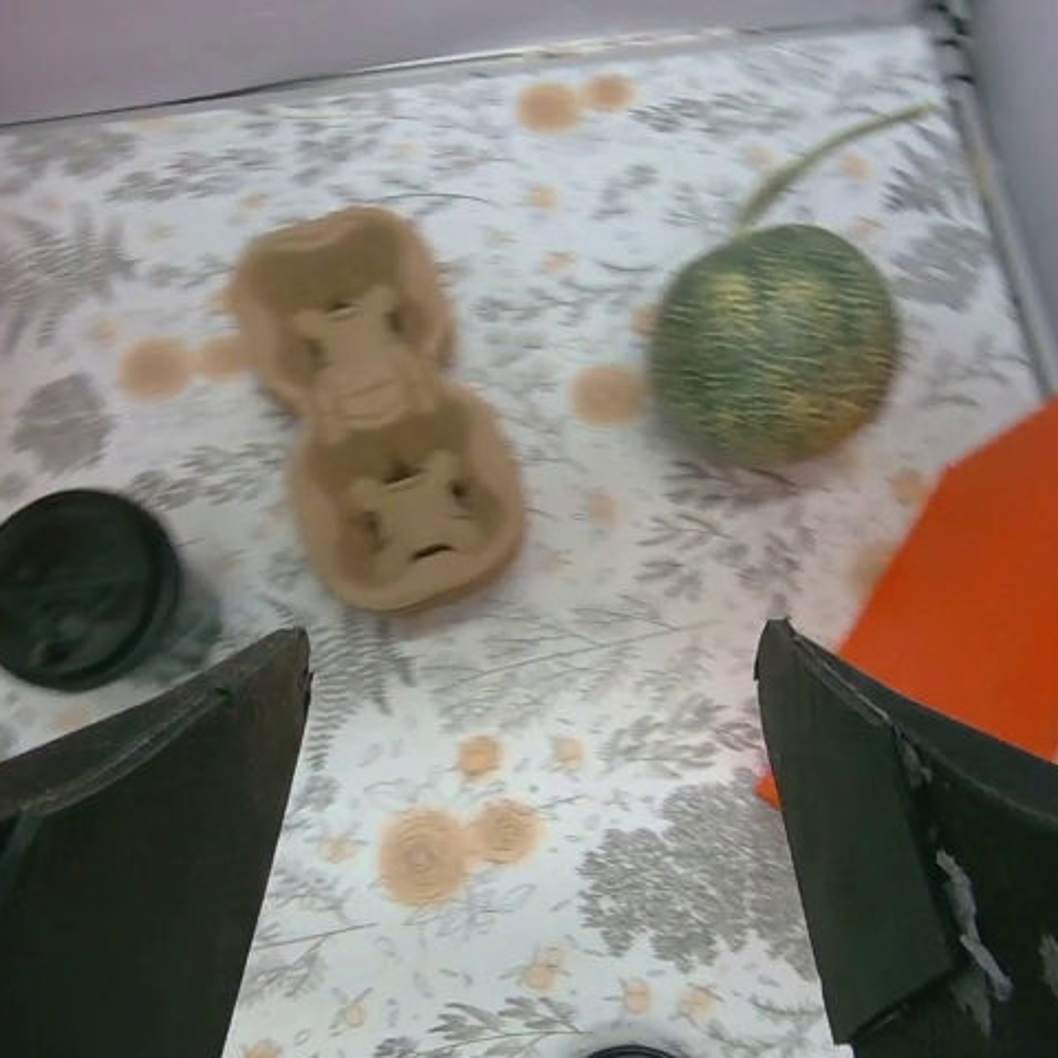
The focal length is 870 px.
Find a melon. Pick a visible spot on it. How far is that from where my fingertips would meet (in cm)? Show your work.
Where the fingertips would meet: at (532, 650), depth ≈ 14.9 cm
Melon: at (776, 351), depth ≈ 37.4 cm
Forward = object depth - fingertip depth = 37.4 - 14.9 = 22.5 cm
Right of the fingertips ≈ 10.3 cm
Down from the fingertips ≈ -10.0 cm
Total distance = √(forward² + right² + down²) = √(22.5² + 10.3² + (-10.0)²) = 26.7 cm
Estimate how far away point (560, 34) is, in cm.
56.6
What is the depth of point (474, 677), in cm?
45.0
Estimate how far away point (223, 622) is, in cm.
46.0
